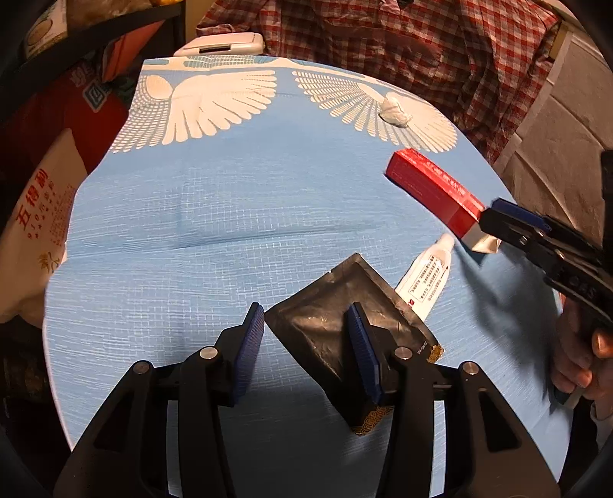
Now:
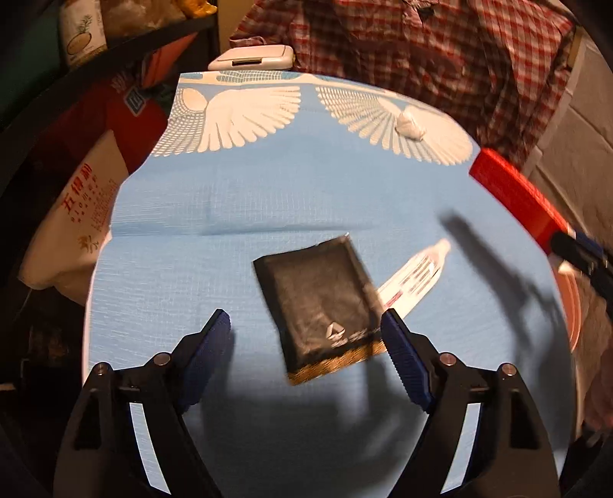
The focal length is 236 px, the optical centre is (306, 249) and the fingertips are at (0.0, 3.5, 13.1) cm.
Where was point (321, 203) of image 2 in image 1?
[311, 200]
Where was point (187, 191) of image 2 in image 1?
[151, 191]
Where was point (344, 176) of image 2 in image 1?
[333, 166]
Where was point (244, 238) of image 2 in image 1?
[226, 249]
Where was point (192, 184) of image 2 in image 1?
[157, 183]
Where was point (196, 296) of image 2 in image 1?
[175, 326]
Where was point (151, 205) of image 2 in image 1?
[111, 215]
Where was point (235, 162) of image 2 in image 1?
[206, 154]
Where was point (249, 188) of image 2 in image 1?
[226, 186]
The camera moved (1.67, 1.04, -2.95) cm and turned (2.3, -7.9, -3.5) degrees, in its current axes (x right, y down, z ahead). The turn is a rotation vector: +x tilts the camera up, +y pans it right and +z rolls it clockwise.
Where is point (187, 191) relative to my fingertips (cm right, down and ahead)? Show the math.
Match in image 1: (151, 191)
Lens distortion: too large to triangulate
Depth ≈ 17.6 cm
Right of the camera ≈ -10.0 cm
Down from the camera ≈ -4.9 cm
Offset = (right, down, depth) - fingertips = (-10.0, -4.9, 17.6) - (0.0, 3.5, 13.1) = (-10.0, -8.4, 4.5) cm
Between the fingers? no
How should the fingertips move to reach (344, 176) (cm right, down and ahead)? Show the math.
Match in image 1: (333, 166)
Lens distortion: small
Without the rotation = (333, 166) rotated by (-2.3, 7.9, 3.5) degrees = (371, 177)
Disparity in x = 371 - 344 = 27 px
Pixels from centre = 371 - 306 = 65 px
Depth = (focal length * move right - pixels from centre * move ahead) / disparity = (236 * 1.67 - 65 * (-2.95)) / 27 = (394.12 - (-191.75)) / 27 = 585.87 / 27 = 21.7 cm
Right of the camera ≈ 3.6 cm
Down from the camera ≈ -7.0 cm
Offset = (right, down, depth) - fingertips = (3.6, -7.0, 21.7) - (0.0, 3.5, 13.1) = (3.6, -10.5, 8.6) cm
Between the fingers? no
